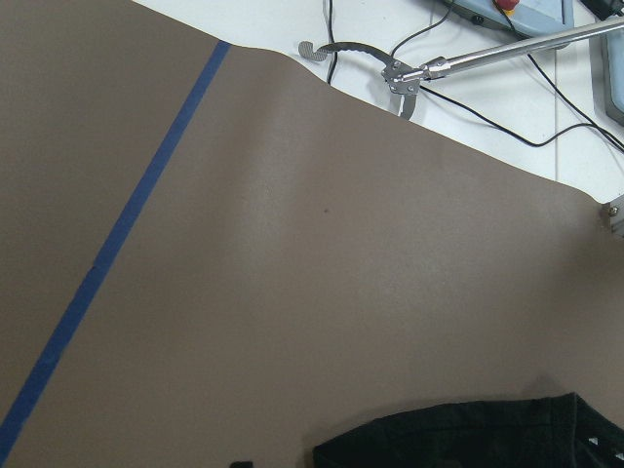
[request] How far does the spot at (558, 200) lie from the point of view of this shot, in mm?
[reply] Roughly 402 millimeters.
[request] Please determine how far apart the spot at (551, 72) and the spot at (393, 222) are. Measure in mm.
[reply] 496 millimeters or so.
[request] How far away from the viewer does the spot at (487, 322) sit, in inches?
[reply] Approximately 12.9 inches.
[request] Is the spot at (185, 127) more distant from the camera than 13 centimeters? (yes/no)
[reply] yes
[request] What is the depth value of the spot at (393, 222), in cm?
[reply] Estimated at 34.2 centimeters.
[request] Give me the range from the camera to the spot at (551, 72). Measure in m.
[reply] It's roughly 0.669 meters from the lens.
